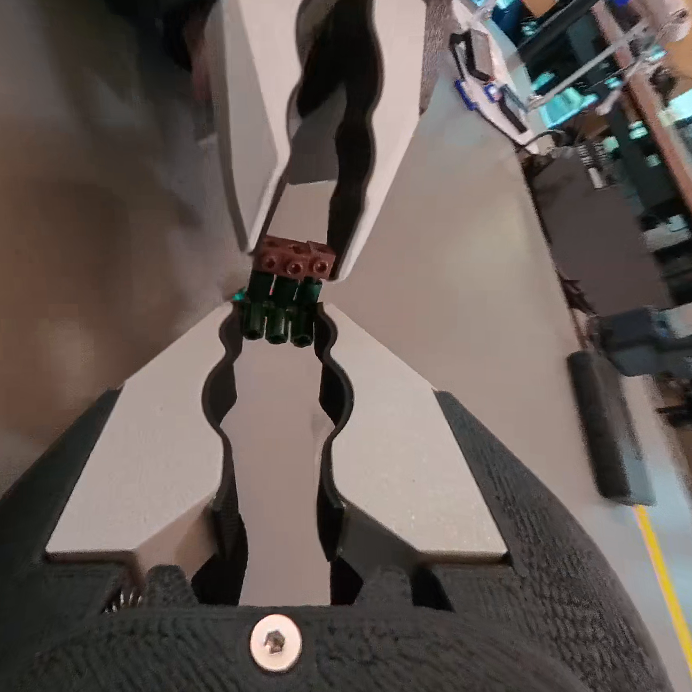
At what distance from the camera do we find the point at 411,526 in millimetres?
69

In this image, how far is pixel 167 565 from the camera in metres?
0.06

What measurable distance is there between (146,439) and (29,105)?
0.15 m

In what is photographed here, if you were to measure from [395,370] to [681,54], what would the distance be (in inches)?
23.22

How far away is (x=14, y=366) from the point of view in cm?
11.4

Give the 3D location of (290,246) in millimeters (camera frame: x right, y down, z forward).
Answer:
(-17, -30, 127)

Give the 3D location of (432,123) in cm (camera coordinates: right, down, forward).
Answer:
(7.5, -20.5, 41.3)

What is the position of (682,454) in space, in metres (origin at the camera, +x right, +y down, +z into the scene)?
(2.258, 0.746, 3.369)

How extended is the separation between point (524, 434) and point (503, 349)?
6.6cm

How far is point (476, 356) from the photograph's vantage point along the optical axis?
32.0cm

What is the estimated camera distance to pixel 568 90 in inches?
138.96

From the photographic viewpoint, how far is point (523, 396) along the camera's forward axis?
349mm

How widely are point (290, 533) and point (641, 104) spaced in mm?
2059

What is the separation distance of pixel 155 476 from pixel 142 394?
2.4cm

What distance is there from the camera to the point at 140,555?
0.06m

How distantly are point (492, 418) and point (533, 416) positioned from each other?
0.06 metres

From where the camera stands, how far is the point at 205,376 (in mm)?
95

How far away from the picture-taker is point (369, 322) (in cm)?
24.6
